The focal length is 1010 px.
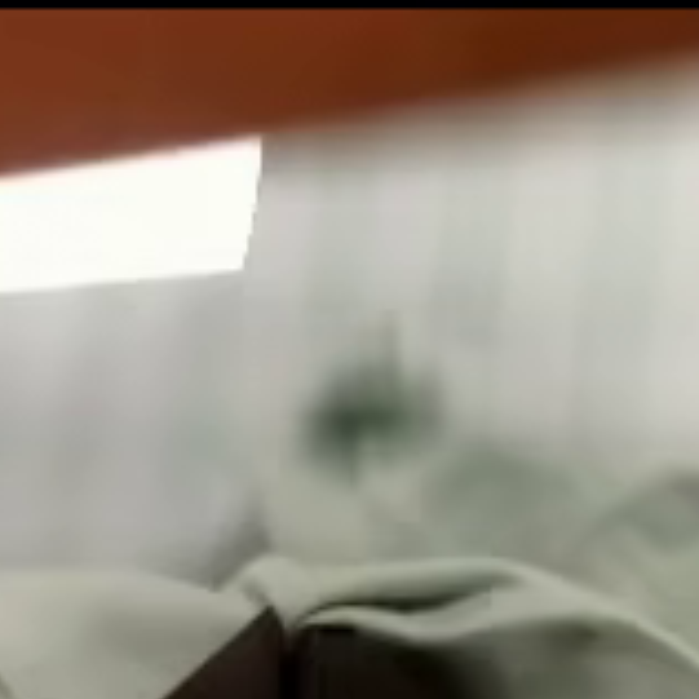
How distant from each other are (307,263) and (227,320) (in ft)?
0.19

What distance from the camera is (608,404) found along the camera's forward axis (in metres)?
0.50

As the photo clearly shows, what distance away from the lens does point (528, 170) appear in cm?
56.3

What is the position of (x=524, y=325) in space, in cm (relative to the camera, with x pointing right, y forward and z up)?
(9.0, 53.5, 1.2)

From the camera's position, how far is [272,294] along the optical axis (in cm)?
59.5

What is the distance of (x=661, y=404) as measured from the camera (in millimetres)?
497

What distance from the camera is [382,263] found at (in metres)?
0.58

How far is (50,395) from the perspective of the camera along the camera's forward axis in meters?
0.61

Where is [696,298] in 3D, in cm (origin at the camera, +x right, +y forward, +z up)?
(16.8, 51.0, 2.4)

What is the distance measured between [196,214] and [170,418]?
0.13 metres

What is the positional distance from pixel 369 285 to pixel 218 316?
9.2 cm

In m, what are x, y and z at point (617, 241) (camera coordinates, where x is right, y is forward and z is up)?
(0.135, 0.532, 0.054)

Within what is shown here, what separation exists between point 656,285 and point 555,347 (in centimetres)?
5.7

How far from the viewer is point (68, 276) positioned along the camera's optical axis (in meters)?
0.64

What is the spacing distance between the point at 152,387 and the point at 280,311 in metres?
0.09

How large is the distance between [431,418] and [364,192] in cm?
14.8

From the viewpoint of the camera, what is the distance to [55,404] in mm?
608

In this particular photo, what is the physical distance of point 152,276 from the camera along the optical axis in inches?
24.56
